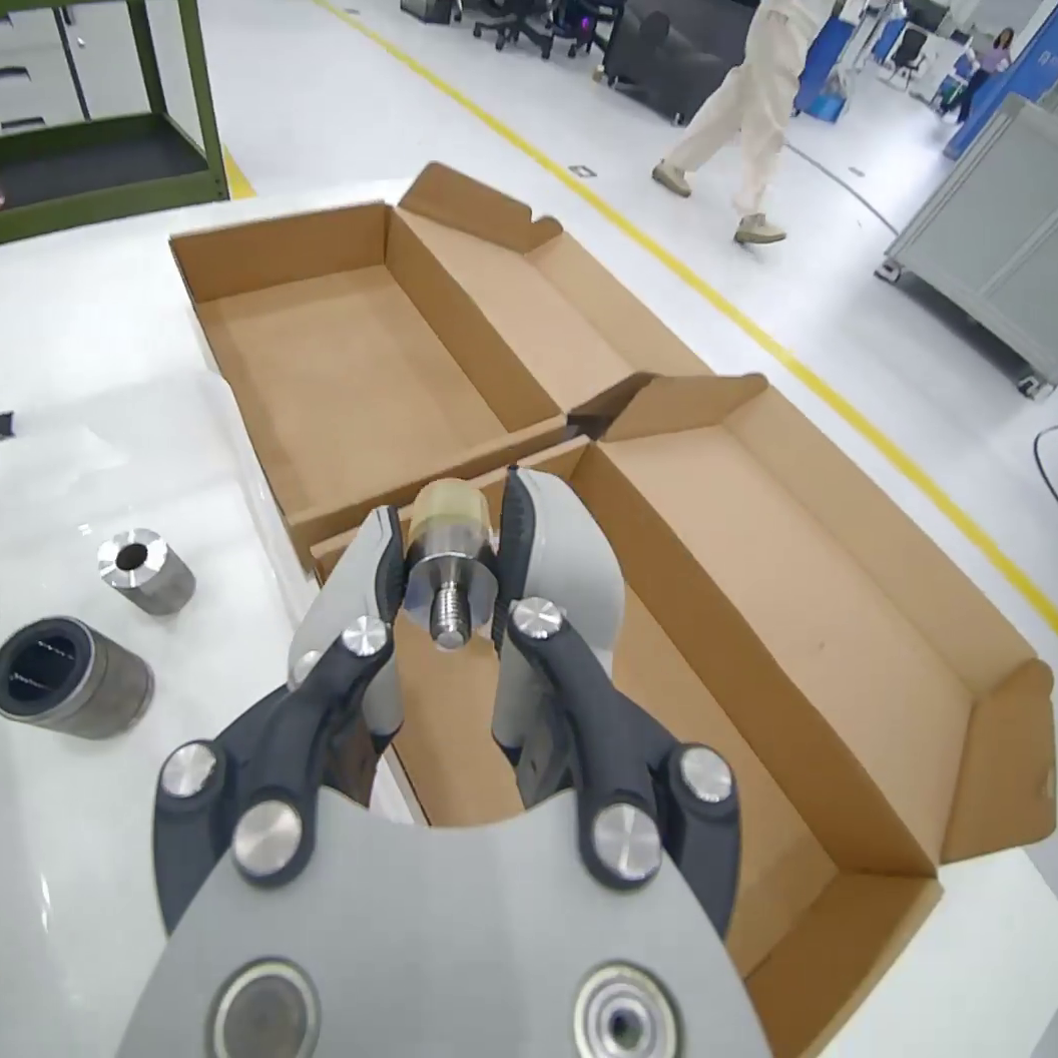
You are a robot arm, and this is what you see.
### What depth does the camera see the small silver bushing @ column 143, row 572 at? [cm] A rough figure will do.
about 27 cm

